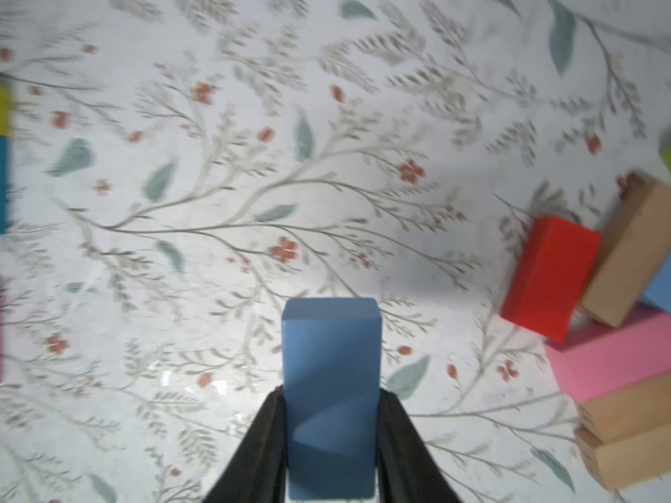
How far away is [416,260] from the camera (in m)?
0.17

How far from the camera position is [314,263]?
0.582 feet

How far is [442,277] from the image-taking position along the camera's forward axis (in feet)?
0.57

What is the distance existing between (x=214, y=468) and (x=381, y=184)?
7.92 inches

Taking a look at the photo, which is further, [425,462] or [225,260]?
[225,260]

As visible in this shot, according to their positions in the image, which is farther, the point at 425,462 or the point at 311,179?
the point at 311,179

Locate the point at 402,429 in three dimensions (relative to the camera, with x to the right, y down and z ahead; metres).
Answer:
(0.018, 0.044, 0.074)

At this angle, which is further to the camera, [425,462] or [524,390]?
[524,390]

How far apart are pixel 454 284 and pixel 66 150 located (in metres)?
0.26

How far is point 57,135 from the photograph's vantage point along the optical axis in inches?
7.22

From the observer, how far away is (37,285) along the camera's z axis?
0.19m

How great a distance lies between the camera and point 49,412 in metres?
0.19

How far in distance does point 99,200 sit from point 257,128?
0.11 meters

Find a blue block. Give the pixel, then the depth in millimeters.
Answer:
(331, 348), 81 millimeters

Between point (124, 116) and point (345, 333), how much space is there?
0.655 feet

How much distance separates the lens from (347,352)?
3.21 inches

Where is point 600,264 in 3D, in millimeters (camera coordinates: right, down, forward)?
(147, 7, 156)

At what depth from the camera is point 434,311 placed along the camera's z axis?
174 millimetres
